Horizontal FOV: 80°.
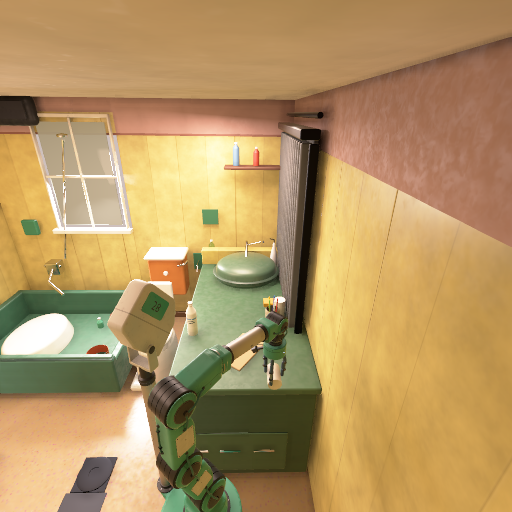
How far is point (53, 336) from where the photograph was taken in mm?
3049

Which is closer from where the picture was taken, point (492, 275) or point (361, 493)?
point (492, 275)

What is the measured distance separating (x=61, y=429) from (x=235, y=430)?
1652 mm

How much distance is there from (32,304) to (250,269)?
9.103 ft

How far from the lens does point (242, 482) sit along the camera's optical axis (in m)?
2.219

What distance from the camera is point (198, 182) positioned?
10.778ft

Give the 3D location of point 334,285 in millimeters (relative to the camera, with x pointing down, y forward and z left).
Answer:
(156, 1600, -416)

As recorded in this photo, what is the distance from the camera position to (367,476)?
115.4cm

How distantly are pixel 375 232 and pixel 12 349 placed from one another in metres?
3.417

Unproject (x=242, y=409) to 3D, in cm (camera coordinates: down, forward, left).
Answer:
(98.0, 192.7, 8.6)

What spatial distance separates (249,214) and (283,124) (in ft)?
3.782

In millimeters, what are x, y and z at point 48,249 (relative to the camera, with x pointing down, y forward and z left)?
(-77, 3583, 2465)

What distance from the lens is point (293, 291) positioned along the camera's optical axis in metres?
2.238

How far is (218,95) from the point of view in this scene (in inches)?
93.70

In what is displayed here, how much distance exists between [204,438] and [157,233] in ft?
7.422

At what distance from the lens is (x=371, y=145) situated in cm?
111.9

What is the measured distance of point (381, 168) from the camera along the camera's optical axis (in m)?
1.034

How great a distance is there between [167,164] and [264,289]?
5.489 feet

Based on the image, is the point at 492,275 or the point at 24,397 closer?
the point at 492,275

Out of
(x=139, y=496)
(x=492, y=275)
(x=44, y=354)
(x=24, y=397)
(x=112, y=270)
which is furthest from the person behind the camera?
(x=112, y=270)

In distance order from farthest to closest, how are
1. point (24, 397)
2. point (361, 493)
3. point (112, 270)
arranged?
point (112, 270)
point (24, 397)
point (361, 493)

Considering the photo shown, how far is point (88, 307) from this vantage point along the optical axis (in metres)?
3.660

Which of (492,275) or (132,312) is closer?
(492,275)
